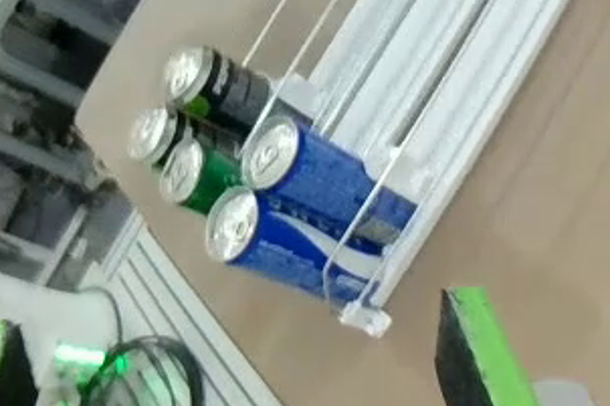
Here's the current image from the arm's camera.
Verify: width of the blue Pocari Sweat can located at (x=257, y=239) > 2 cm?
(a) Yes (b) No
a

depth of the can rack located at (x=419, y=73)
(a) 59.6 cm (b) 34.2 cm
a

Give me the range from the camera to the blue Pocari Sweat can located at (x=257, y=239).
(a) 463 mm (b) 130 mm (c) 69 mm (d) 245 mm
a

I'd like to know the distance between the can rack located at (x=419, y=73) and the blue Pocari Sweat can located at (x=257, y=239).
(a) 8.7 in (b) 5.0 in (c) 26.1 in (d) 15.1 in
a

